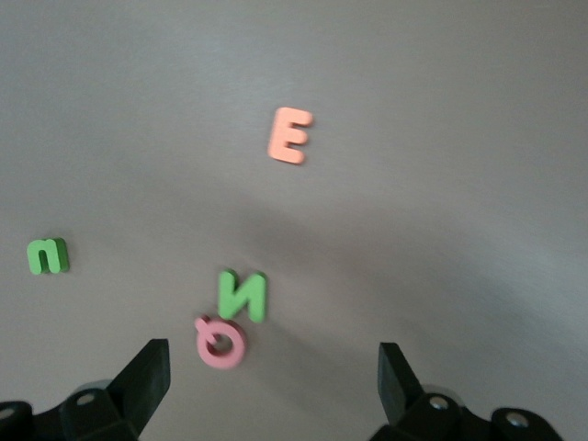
(1) If you want to line up with the pink letter at (211,328), is it a left or a right move?
Solution: left
(2) Measure how far the small green letter at (46,253) is from the gripper's fingertips.
Solution: 18.5 centimeters
(3) Project the fingertip-to-pink letter at (211,328) vector onto the approach axis: how long is it?
Solution: 7.1 centimeters
